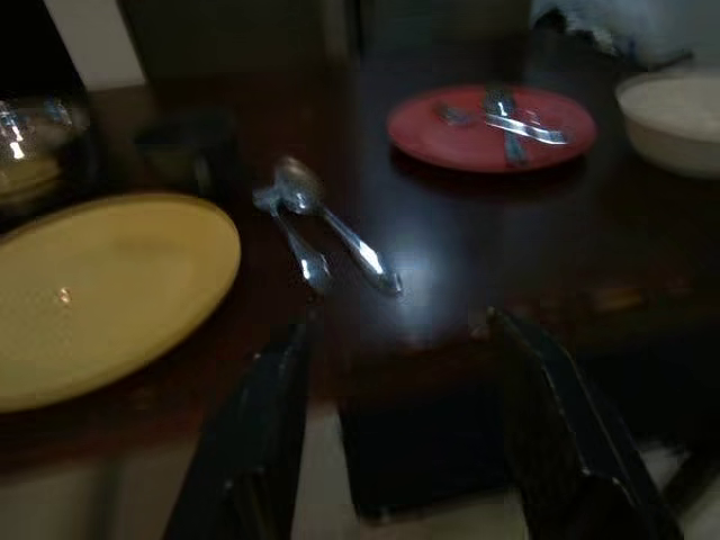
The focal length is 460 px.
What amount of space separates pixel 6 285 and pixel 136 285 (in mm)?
96

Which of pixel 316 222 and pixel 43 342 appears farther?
pixel 316 222

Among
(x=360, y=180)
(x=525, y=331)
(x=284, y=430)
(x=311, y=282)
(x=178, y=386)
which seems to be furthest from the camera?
(x=360, y=180)

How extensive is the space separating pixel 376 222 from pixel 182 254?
6.25 inches

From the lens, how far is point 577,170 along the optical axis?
0.43m

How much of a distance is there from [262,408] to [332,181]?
1.291ft

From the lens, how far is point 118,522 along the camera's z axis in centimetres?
81.7

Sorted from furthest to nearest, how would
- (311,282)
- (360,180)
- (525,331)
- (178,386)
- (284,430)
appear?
1. (360,180)
2. (311,282)
3. (178,386)
4. (525,331)
5. (284,430)

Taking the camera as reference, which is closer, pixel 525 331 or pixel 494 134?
pixel 525 331

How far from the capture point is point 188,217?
377 millimetres

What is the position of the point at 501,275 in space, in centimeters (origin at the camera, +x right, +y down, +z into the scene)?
(9.8, 0.5, 33.1)

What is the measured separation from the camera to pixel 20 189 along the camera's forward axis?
1.355ft

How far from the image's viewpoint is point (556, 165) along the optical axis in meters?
0.44

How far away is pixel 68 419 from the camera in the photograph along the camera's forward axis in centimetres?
26.2

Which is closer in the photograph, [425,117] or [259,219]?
[259,219]

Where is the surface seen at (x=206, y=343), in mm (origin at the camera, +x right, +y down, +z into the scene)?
(-102, 49, 297)

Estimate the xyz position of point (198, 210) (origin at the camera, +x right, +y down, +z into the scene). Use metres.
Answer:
(-0.137, -0.047, 0.378)

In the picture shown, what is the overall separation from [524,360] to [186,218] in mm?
344

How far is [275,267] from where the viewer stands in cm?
35.5

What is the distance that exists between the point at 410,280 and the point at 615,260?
0.494 ft

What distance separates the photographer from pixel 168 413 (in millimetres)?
259

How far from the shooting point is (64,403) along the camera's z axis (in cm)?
26.6

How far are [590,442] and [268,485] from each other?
4.8 cm
